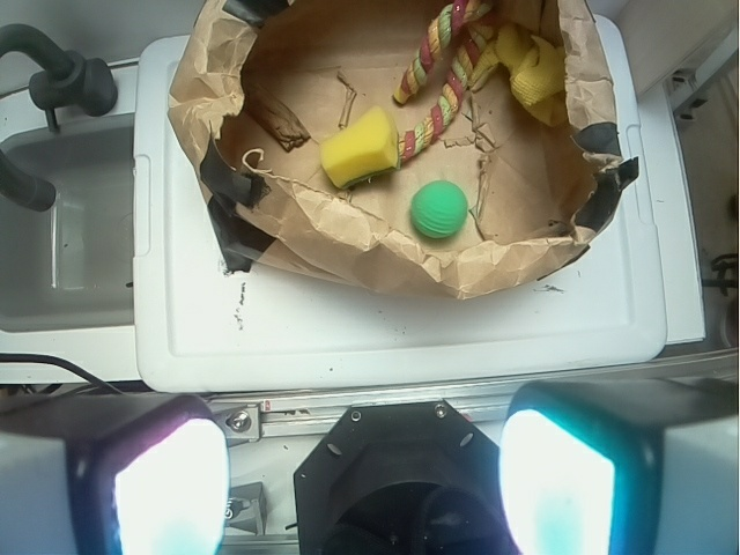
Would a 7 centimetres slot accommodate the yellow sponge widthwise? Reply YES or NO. YES
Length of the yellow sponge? Approx. 5.6 centimetres
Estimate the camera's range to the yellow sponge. Approx. 25.8 centimetres
